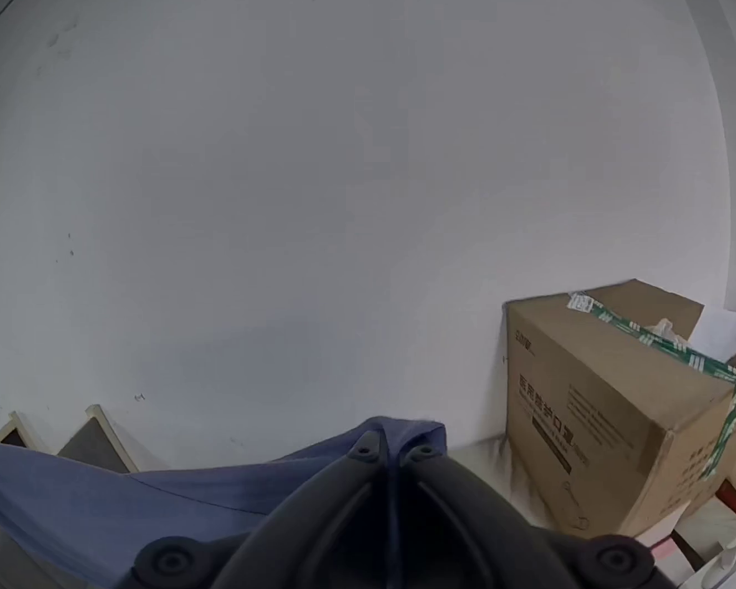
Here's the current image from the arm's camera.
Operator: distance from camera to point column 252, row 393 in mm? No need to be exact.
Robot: The camera is separated from point column 252, row 393 by 898 mm.
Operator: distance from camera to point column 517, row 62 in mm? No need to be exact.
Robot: The camera is separated from point column 517, row 62 by 653 mm.
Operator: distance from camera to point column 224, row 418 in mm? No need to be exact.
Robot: The camera is separated from point column 224, row 418 by 919 mm.
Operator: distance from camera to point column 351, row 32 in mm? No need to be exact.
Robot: The camera is separated from point column 351, row 32 by 637 mm.
